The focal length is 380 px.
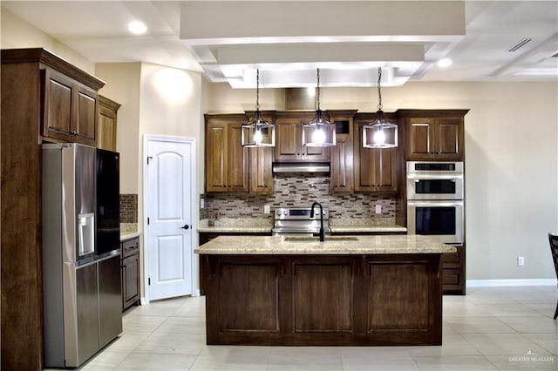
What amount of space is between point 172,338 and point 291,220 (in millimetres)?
2488

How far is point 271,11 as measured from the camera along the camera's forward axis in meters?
3.45

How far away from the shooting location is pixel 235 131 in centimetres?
557

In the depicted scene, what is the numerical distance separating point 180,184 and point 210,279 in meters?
2.09

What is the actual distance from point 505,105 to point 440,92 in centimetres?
99

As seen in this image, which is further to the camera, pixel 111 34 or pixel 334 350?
pixel 111 34

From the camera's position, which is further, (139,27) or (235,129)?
(235,129)

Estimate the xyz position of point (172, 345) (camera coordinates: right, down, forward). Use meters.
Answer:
(-1.00, 1.49, 3.57)

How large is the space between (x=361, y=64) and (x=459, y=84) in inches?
108

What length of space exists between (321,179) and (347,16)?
2786mm

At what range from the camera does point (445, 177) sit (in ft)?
17.2

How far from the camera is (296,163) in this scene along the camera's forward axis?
18.3ft

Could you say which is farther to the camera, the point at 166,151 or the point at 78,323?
the point at 166,151

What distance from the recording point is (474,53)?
466cm

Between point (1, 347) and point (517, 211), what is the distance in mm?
6467

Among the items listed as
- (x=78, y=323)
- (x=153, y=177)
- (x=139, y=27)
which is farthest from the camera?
(x=153, y=177)

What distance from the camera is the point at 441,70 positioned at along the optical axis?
528 centimetres

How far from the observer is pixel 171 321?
4.23m

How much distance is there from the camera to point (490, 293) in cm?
531

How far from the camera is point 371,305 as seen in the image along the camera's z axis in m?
3.45

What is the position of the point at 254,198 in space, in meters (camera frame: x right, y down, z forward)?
(-0.38, 0.21, 5.87)

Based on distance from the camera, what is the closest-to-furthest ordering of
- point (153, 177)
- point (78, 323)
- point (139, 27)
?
point (78, 323), point (139, 27), point (153, 177)

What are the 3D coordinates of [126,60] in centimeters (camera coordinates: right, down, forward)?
(-195, -160, 489)
